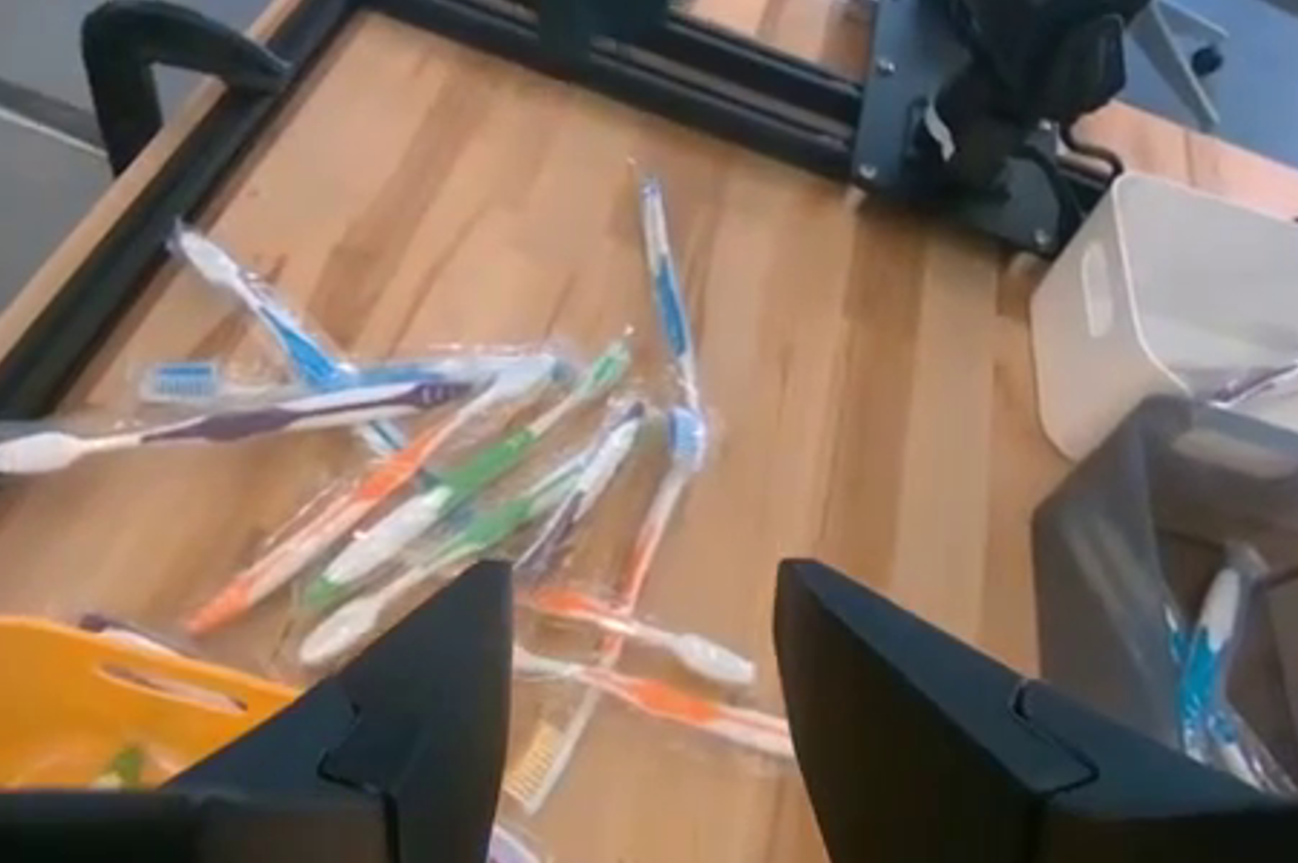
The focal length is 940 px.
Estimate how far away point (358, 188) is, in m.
0.472
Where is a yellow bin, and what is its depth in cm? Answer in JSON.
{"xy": [4, 703], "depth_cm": 28.3}
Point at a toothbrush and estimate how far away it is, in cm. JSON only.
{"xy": [260, 582], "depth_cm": 34.9}
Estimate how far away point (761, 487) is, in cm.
42.6
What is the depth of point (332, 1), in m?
0.521
